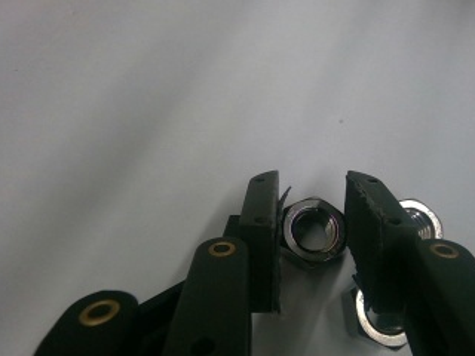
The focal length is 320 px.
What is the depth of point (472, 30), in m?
0.174
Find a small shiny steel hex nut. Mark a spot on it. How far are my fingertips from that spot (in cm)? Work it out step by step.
Where the fingertips would meet: pixel (312, 199), depth ≈ 11.4 cm
Small shiny steel hex nut: pixel (312, 208), depth ≈ 9.5 cm
Forward = object depth − fingertip depth = 9.5 − 11.4 = -1.9 cm
Right of the fingertips ≈ -0.2 cm
Down from the fingertips ≈ 0.1 cm
Total distance = √(forward² + right² + down²) = √((-1.9)² + (-0.2)² + 0.1²) = 1.9 cm
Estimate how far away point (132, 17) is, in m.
0.145
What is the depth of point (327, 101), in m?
0.140
